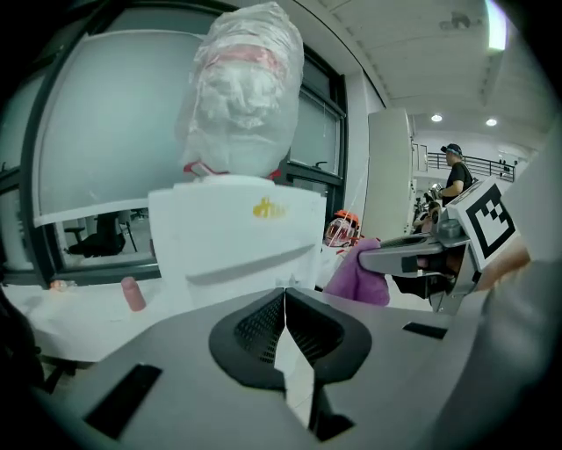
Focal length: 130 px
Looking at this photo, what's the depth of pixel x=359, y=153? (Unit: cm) 120.9
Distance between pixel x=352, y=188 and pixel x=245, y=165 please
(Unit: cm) 141.8
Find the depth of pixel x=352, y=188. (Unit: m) 1.330
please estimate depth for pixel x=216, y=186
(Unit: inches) 5.3
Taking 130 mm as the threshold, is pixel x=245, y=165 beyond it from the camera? Yep
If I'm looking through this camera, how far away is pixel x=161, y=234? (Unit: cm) 11.0
